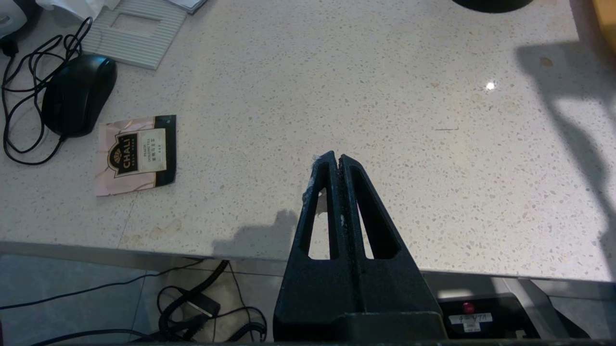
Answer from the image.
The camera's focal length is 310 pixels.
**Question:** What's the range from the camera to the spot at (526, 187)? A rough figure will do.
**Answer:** approx. 13 inches

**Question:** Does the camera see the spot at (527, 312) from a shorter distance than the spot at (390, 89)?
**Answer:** no

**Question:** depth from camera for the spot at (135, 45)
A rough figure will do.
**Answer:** approx. 17 inches

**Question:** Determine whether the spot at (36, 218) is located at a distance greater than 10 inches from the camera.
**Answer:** yes

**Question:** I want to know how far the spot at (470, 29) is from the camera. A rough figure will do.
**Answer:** approx. 16 inches

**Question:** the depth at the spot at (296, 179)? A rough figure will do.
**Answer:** approx. 14 inches

